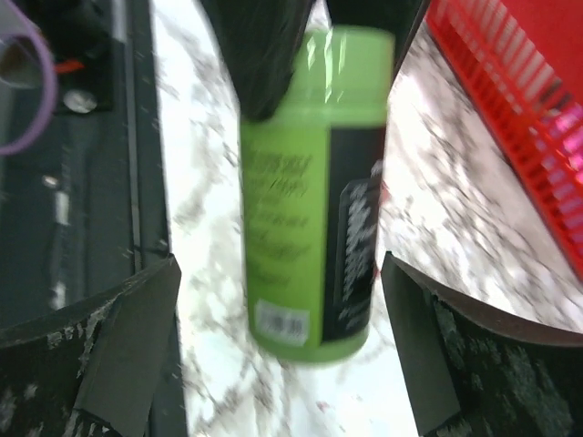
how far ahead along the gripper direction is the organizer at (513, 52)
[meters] about 0.25 m
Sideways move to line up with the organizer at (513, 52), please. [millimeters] 213 mm to the right
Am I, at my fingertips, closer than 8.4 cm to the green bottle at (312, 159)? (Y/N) Y
